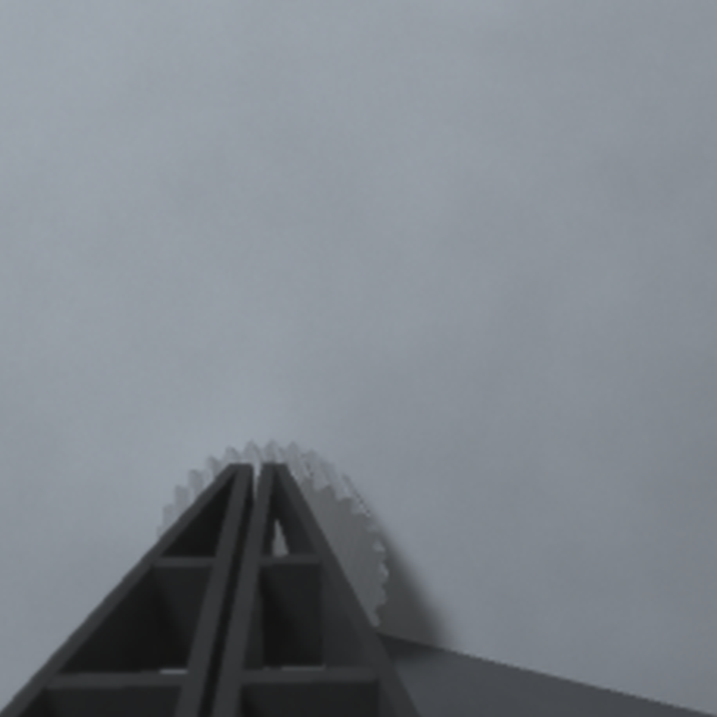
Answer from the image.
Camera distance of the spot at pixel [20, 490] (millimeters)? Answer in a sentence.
The estimated depth of the spot at pixel [20, 490] from the camera is 183 millimeters.
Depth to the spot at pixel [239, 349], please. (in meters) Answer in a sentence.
The range from the camera to the spot at pixel [239, 349] is 0.184 meters.
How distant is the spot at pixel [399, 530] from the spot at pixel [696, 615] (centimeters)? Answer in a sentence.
The spot at pixel [696, 615] and the spot at pixel [399, 530] sit about 6.4 centimeters from each other.
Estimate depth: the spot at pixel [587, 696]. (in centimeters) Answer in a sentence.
In this image, the depth of the spot at pixel [587, 696] is roughly 20.6 centimeters.
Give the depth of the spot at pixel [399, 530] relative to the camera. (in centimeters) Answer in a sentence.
The range from the camera to the spot at pixel [399, 530] is 19.8 centimeters.
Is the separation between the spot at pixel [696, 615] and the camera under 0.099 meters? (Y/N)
N
